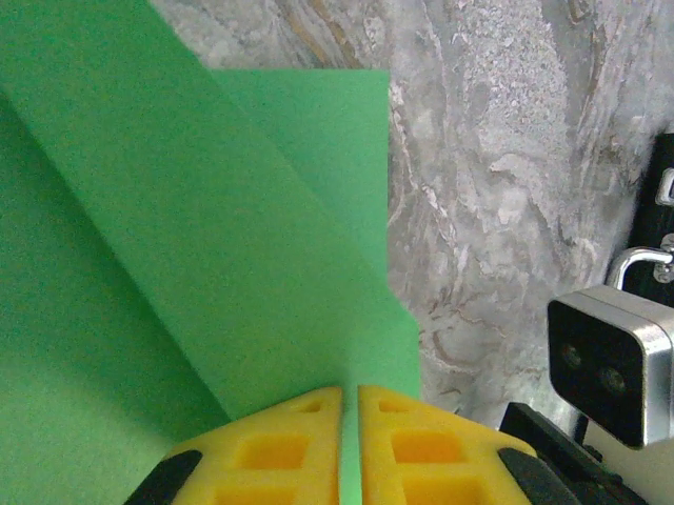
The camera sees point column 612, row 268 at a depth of 29 centimetres.
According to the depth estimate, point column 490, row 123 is 14 centimetres from the camera.
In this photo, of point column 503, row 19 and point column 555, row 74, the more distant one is point column 555, row 74.
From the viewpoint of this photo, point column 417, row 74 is 10 centimetres away.
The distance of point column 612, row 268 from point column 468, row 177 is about 22 centimetres.
